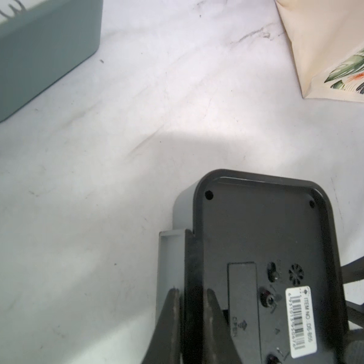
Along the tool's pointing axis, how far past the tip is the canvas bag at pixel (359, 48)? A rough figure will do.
Estimated 18 centimetres.
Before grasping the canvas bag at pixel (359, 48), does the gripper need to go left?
nope
